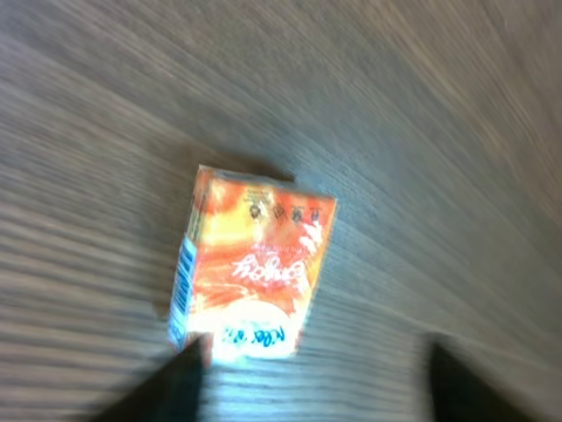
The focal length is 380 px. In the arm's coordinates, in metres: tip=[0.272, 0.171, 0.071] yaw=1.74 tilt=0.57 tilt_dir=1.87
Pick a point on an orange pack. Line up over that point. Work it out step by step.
Orange pack: pixel (255, 240)
Where the gripper would land: (236, 262)
Error right in the picture ≈ 0.008 m
Error up in the picture ≈ 0.007 m
Picture right, in the arm's axes = (cos(yaw), sin(yaw)) = (cos(1.74), sin(1.74)) = (-0.168, 0.986)
Picture up, in the arm's axes = (-sin(yaw), cos(yaw)) = (-0.986, -0.168)
Move = error right × picture right + error up × picture up = 0.008 × (-0.168, 0.986) + 0.007 × (-0.986, -0.168) = (-0.008, 0.007) m
Target = tip + move = (0.272, 0.171) + (-0.008, 0.007) = (0.264, 0.178) m
Distance to move = √((-0.008)² + 0.007²) = 0.011 m
Lined up already (within 0.02 m)? 0.011 < 0.02, so yes
